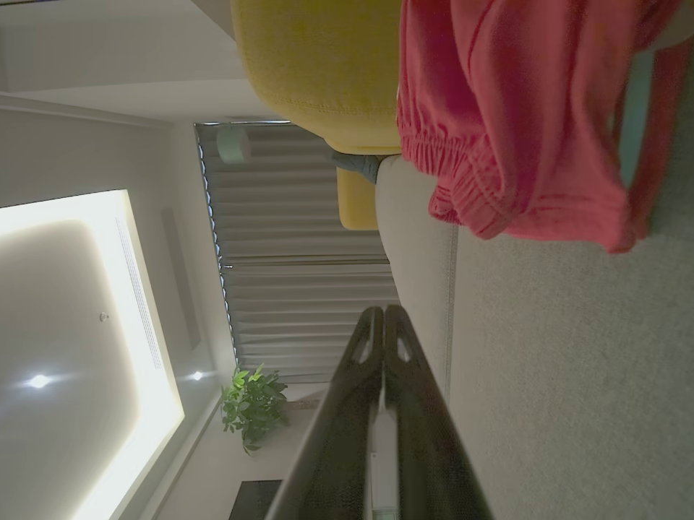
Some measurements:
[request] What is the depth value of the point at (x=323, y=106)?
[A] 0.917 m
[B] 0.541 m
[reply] B
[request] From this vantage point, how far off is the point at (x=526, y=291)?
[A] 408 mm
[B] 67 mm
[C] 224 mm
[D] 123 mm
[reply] C
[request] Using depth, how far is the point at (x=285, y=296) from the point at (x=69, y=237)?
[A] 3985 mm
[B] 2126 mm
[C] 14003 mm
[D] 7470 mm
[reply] B
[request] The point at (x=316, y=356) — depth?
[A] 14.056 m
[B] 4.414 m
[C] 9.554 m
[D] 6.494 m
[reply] B
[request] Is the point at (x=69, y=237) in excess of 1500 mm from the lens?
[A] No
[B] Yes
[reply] B
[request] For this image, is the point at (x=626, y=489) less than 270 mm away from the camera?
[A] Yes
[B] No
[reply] A
